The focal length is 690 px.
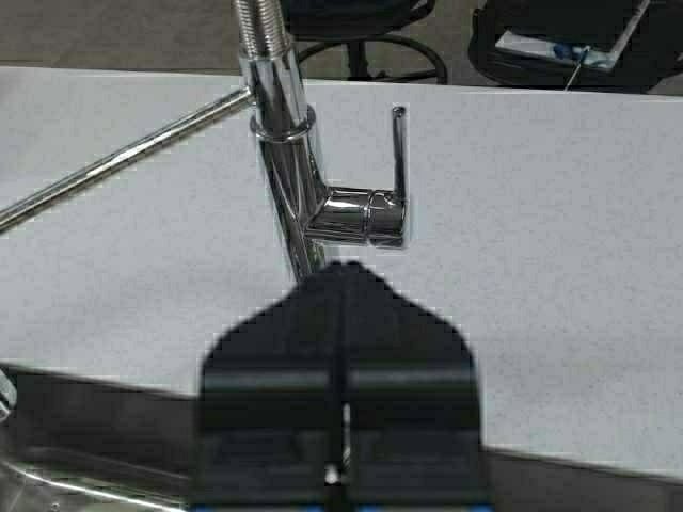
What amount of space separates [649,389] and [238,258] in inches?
15.01

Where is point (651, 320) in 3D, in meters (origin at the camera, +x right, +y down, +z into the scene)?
(0.237, 0.068, 0.574)

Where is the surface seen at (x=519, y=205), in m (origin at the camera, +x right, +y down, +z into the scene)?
(0.149, -0.034, 0.681)

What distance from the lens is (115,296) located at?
0.64 meters

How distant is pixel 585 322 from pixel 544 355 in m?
0.05

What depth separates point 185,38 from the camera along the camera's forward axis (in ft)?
8.61

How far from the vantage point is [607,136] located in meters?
0.74

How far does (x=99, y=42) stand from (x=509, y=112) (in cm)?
234.7

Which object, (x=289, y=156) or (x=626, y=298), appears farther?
(x=626, y=298)

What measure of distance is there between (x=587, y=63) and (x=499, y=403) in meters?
1.04

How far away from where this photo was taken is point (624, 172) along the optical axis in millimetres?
702

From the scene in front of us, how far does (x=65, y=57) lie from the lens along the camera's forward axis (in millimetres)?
2637

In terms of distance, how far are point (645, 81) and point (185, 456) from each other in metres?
1.12

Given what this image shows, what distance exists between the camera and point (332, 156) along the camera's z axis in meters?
0.76

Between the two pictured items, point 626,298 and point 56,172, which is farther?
point 56,172

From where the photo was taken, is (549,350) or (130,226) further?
(130,226)

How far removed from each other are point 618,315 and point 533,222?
128mm

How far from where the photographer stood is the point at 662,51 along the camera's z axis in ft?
4.59

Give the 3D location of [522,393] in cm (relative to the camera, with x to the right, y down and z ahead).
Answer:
(12.0, 12.1, 53.8)

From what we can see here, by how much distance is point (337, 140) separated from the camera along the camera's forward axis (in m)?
0.77

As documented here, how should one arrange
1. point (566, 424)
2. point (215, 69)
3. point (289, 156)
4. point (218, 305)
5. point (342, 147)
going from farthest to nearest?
point (215, 69), point (342, 147), point (218, 305), point (566, 424), point (289, 156)

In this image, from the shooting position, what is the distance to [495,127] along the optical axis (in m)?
0.77

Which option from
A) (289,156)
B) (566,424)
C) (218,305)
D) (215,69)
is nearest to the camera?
(289,156)
